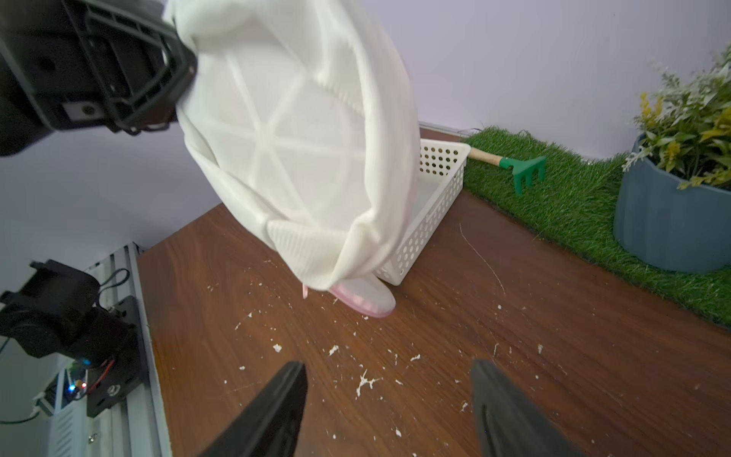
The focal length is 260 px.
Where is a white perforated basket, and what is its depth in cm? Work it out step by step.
Location: (442, 157)
Edge pixels: (398, 284), (449, 142)
Size in the image = √((449 - 398)² + (284 - 142)²) = 151 px
Physical size ≈ 25.1 cm
Distance from the camera = focal length · physical size / size in the image = 260 · 25.1 / 151 = 43.2 cm
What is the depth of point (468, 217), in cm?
44.9
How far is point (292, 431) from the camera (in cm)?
8.5
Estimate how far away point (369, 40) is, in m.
0.102
